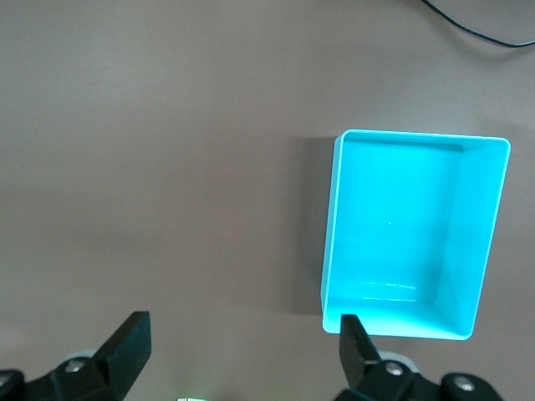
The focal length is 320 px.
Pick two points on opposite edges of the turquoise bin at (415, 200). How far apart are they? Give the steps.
Physical size ≈ 25.0 cm
Edges: (327, 227), (490, 242)
Apparent size = √((490 - 327)² + (242 - 227)²) = 164 px
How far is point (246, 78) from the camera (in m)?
0.543
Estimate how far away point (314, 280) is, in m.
0.611
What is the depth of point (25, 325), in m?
0.642
